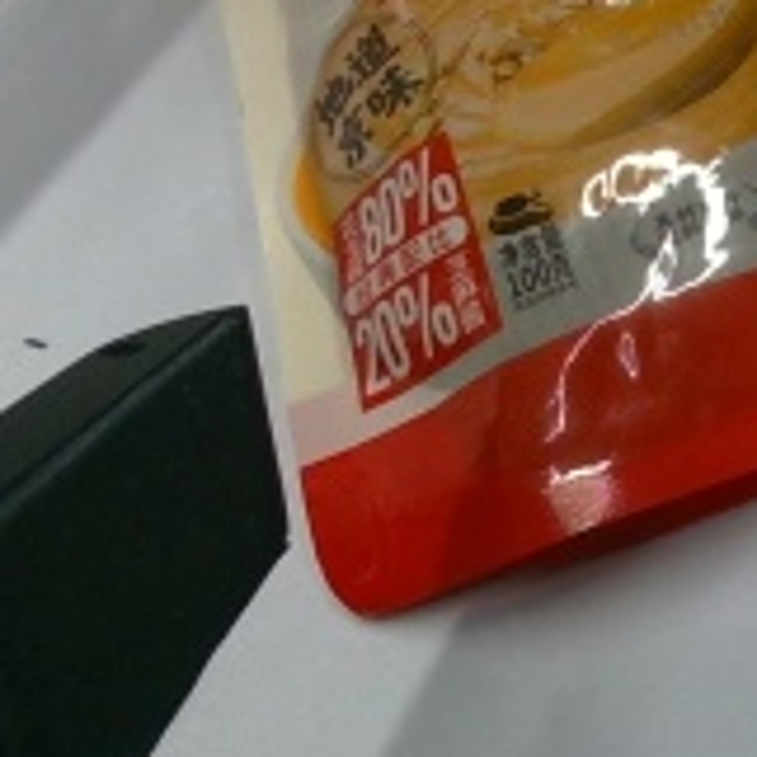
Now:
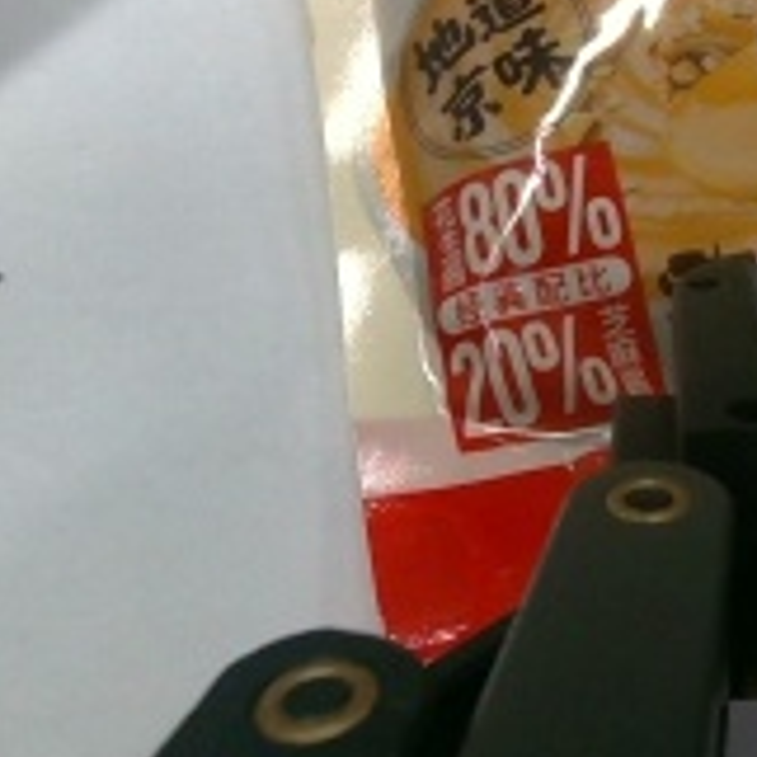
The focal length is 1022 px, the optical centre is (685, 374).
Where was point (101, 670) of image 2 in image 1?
hidden
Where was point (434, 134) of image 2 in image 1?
[334, 167]
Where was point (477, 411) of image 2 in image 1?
[374, 373]
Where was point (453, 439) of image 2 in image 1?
[358, 402]
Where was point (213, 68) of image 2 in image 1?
[186, 153]
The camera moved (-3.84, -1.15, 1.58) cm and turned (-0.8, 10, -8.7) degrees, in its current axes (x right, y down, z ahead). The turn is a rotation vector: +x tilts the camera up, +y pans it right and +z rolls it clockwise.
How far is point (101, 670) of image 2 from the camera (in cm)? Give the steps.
Same point in image 1: hidden, so can't triangulate
Depth ≈ 9.3 cm
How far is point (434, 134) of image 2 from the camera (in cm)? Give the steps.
Same point in image 1: (334, 167)
Lens distortion: small
With the camera's turn undone = (334, 167) rotated by (0.8, -10, 8.7) degrees = (160, 66)
Parallax in x = 160 - 434 = -274 px
Pixels from centre = 160 - 685 = -525 px
Depth = (focal length * move right - pixels from centre * move ahead) / parallax = (1022 * (-3.84) - (-525) * 1.58) / (-274) = (-3924.48 - (-829.5)) / (-274) = -3094.98 / (-274) = 11.3 cm
